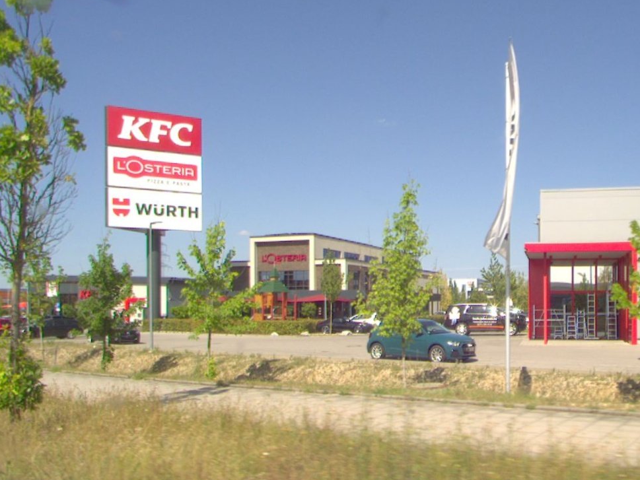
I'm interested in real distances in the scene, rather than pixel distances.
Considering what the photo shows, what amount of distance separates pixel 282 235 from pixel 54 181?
6277 cm

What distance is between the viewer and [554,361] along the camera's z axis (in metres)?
20.6

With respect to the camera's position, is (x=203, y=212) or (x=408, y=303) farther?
(x=203, y=212)

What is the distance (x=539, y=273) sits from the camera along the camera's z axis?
32242mm

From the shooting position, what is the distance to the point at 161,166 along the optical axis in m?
64.8

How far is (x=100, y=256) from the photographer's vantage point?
87.6 feet

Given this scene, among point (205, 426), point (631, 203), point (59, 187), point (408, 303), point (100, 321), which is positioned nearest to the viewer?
point (205, 426)

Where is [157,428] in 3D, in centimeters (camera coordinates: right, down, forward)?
(-169, 193, 717)

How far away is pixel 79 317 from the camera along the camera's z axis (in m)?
25.7

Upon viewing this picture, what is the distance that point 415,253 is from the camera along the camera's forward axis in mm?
15959

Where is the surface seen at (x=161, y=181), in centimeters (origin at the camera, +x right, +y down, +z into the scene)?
(-1424, -499, 6467)

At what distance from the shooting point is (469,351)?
2107 cm

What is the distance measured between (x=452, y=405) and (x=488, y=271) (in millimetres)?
36822

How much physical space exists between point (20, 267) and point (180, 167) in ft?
189

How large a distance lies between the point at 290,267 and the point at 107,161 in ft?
65.2

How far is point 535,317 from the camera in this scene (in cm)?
3204

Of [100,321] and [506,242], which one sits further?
[100,321]

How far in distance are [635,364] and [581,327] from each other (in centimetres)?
1260

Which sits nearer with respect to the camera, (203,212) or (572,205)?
(572,205)

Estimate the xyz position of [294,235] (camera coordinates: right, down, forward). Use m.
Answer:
(-2.42, -0.37, 71.09)

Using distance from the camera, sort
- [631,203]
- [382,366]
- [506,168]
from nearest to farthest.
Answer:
[506,168], [382,366], [631,203]

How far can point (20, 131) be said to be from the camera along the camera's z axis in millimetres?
8839

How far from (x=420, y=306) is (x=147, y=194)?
170ft
